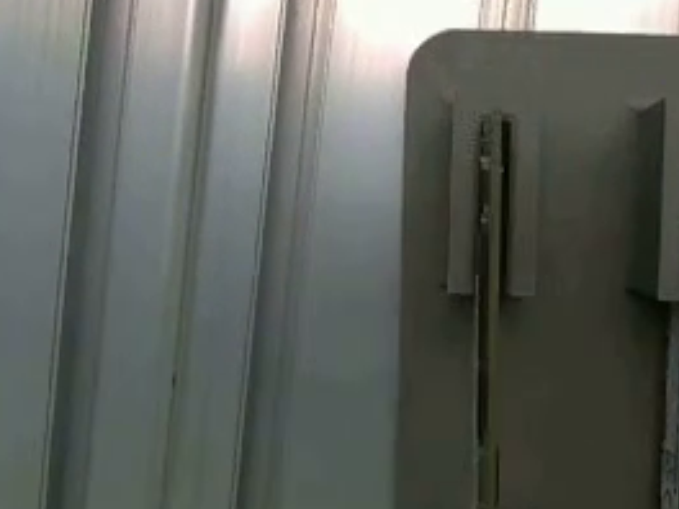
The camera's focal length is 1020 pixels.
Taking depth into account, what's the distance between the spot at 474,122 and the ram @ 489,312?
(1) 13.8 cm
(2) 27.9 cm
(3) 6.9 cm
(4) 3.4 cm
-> (4)
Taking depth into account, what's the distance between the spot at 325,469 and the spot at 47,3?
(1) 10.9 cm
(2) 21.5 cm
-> (1)
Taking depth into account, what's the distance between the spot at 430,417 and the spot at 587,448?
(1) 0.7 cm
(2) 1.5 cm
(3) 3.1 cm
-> (3)
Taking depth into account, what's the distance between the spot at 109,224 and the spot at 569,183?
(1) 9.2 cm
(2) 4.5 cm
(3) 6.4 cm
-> (1)
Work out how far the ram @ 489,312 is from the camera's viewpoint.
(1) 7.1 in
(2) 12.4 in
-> (1)
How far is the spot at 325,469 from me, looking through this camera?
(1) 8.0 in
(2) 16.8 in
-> (1)
